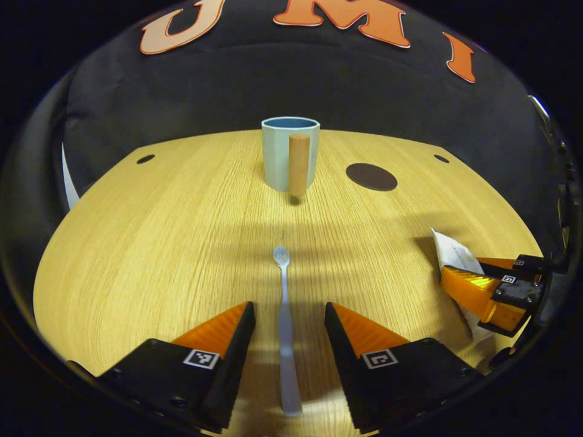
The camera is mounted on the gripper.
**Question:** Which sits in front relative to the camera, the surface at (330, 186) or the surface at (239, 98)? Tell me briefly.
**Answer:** The surface at (330, 186) is the nearer one.

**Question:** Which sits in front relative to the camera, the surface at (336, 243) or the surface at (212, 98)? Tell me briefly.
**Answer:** The surface at (336, 243) is the nearer one.

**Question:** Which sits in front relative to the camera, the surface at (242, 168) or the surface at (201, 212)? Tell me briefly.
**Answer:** The surface at (201, 212) is the nearer one.

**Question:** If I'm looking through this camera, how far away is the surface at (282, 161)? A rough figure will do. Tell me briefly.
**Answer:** Close to 282 millimeters.

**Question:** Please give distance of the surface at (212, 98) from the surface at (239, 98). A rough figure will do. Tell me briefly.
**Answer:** 73 millimeters or so.

